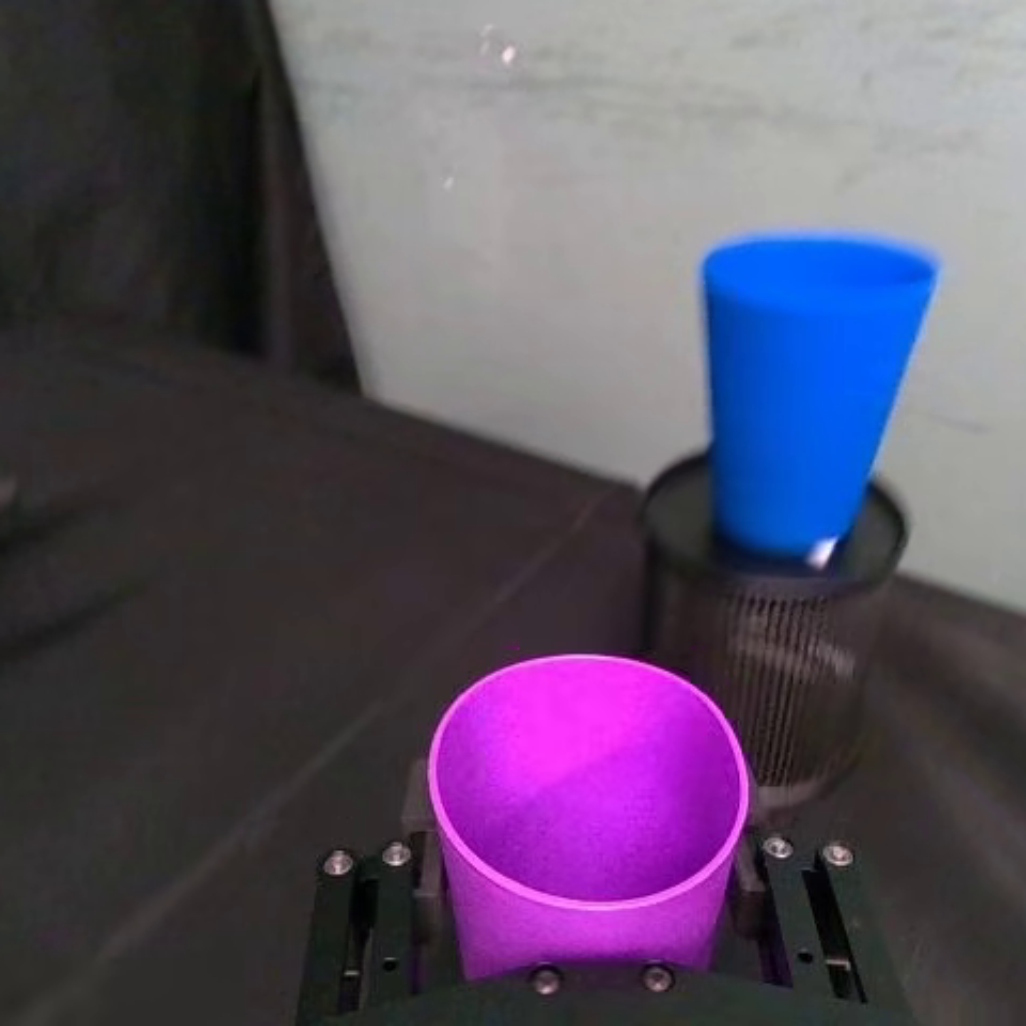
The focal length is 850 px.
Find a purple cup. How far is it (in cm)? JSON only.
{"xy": [588, 774], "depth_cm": 16.4}
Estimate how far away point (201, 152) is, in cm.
82.7
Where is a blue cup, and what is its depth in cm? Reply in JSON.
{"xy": [811, 315], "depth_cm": 20.8}
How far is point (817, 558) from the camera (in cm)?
25.4
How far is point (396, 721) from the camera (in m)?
0.34
